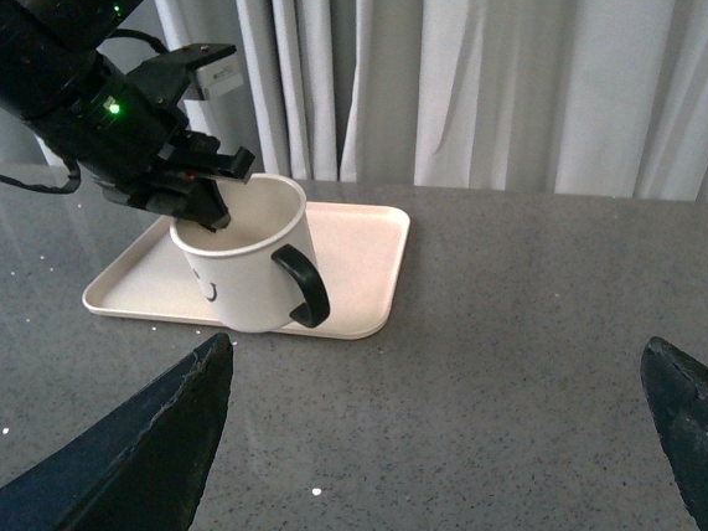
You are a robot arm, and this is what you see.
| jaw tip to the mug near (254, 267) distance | 0.252 m |
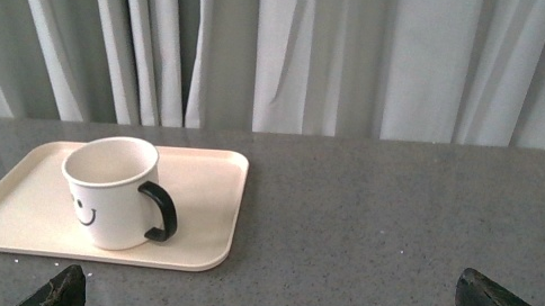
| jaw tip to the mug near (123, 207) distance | 0.338 m |
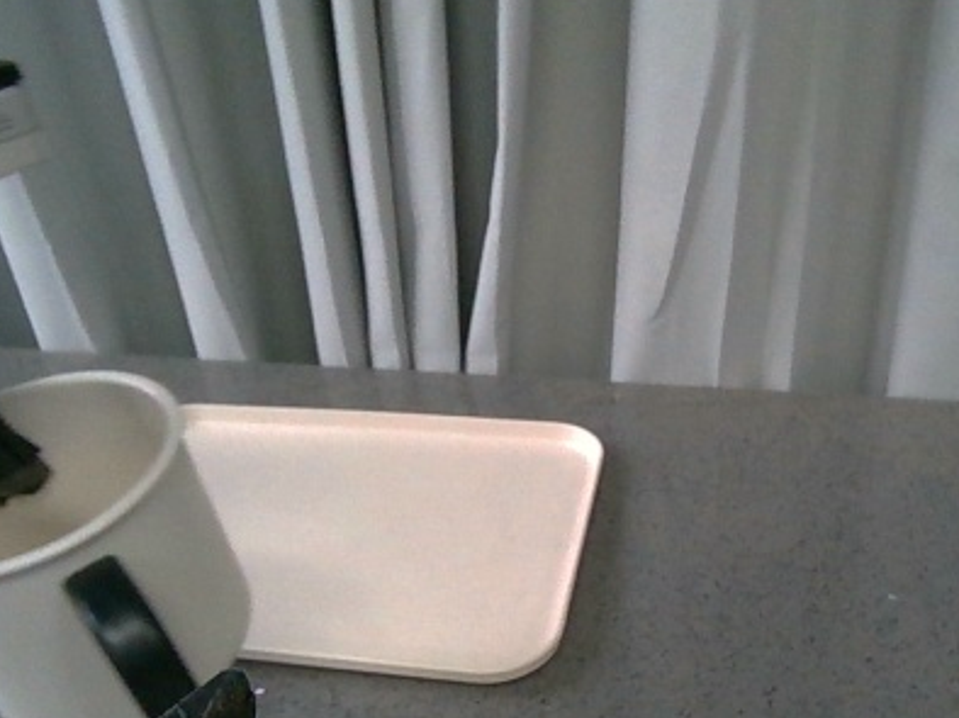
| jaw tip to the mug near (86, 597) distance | 0.237 m |
